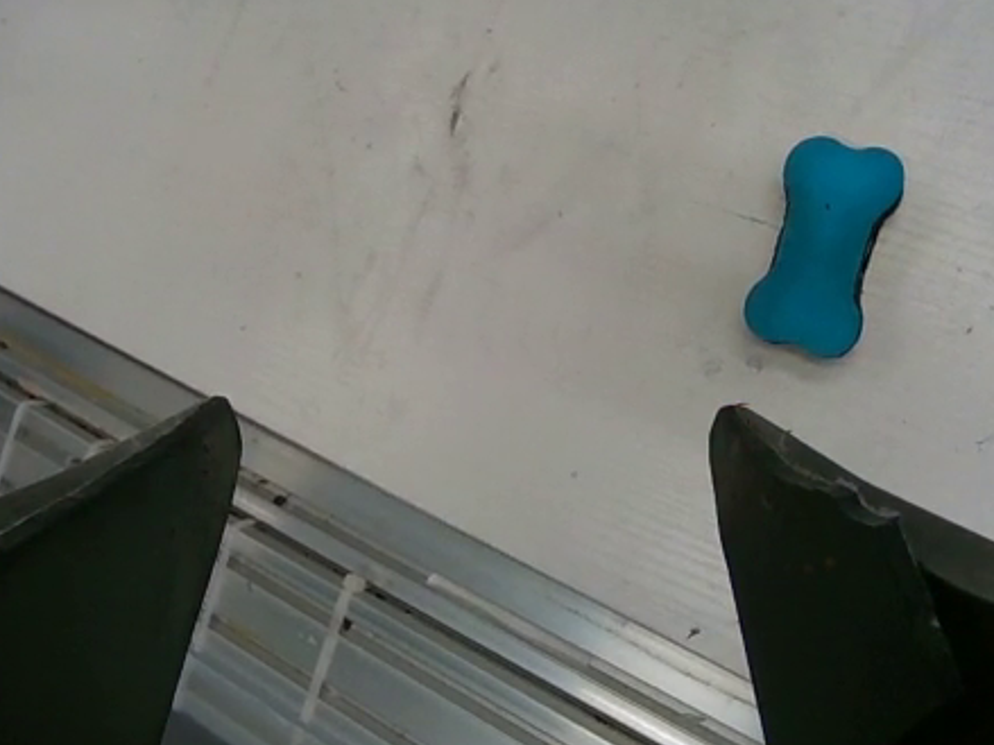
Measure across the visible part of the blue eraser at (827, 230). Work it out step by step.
True size: about 7.0 cm
Endpoints: (792, 347), (853, 148)
Apparent size = sqrt((853 - 792)^2 + (347 - 148)^2) = 208 px
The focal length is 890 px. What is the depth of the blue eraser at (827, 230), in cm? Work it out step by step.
Depth = focal length * true size / apparent size = 890 * 7.0 / 208 = 30.0 cm
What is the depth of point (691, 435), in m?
0.333
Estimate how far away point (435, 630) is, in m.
0.371
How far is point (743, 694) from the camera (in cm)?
32.1
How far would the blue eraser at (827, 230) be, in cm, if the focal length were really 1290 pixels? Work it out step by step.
Depth = focal length * true size / apparent size = 1290 * 7.0 / 208 = 43.4 cm
